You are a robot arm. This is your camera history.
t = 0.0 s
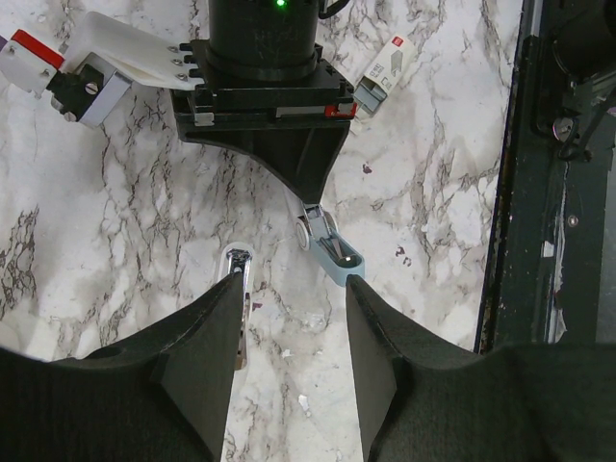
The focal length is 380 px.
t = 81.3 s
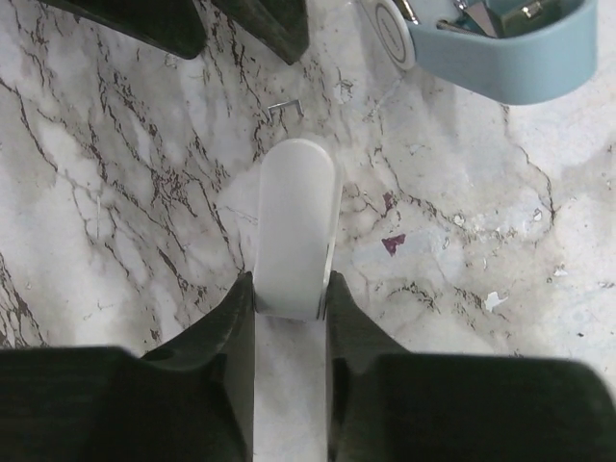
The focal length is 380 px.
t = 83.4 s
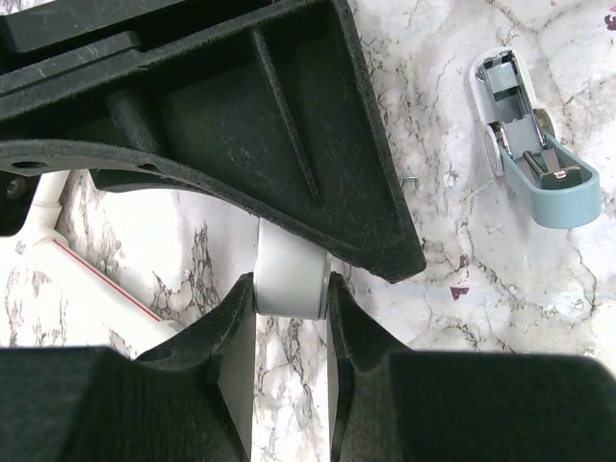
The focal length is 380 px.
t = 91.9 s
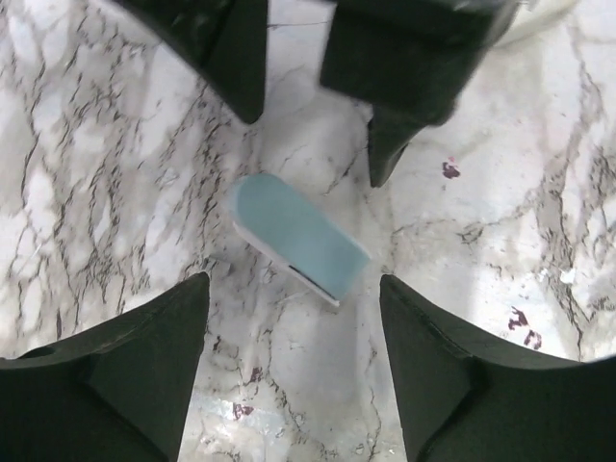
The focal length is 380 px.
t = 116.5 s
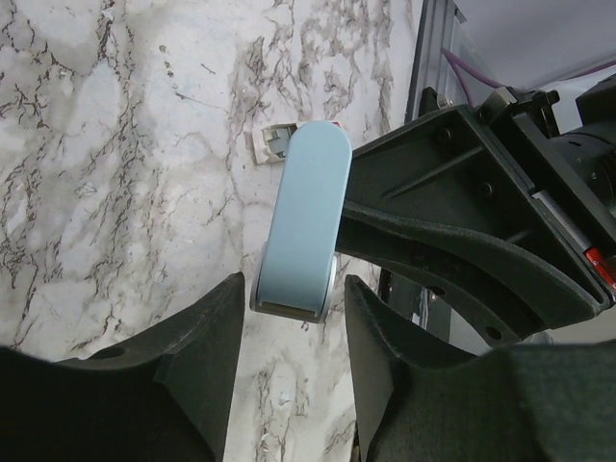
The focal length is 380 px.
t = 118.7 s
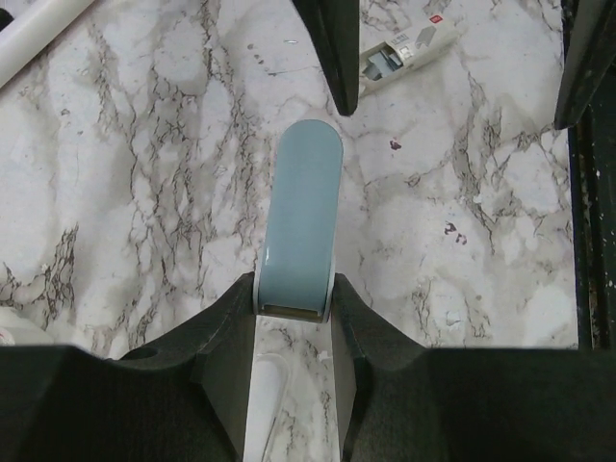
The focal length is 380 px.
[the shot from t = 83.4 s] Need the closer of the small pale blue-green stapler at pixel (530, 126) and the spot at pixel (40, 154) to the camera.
The spot at pixel (40, 154).
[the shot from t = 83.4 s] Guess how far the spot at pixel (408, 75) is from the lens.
8.6 inches.
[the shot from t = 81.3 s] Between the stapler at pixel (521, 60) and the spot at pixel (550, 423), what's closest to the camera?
The spot at pixel (550, 423).
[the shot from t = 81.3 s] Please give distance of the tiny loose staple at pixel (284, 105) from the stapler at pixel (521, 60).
3.5 inches.
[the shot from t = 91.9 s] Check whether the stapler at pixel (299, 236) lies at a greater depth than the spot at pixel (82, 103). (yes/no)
No.
